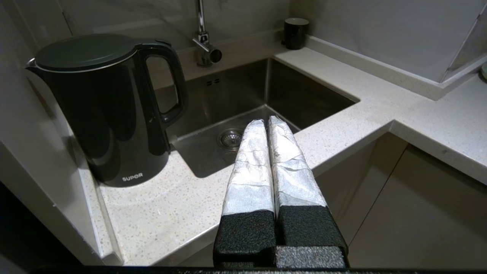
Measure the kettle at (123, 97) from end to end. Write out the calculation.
Real span ≈ 24.8 cm
Opposite edges: (84, 35), (165, 163)
Apparent span = √((165 − 84)² + (163 − 35)²) = 151 px
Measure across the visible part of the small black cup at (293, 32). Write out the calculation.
Real span ≈ 7.8 cm
Opposite edges: (284, 32), (305, 34)
Apparent span = √((305 − 284)² + (34 − 32)²) = 21 px
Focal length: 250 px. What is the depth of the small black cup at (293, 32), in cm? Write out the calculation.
Depth = focal length × real span ÷ apparent span = 250 × 7.8 ÷ 21 = 92.9 cm
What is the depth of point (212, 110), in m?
0.918
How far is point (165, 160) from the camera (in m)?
0.480
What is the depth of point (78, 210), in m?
0.309
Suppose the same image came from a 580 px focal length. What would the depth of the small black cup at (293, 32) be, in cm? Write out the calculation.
Depth = focal length × real span ÷ apparent span = 580 × 7.8 ÷ 21 = 215.4 cm
